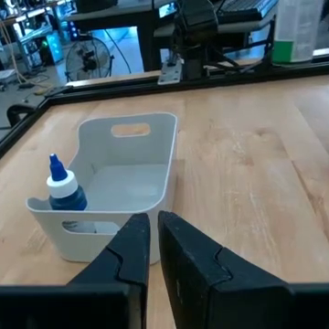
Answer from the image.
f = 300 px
**Question:** Should the TCP slide left or right to align with the blue-tipped bottle at column 62, row 190?
**Answer:** Left.

**Question:** Estimate depth: the blue-tipped bottle at column 62, row 190.
**Answer:** 10.9 inches.

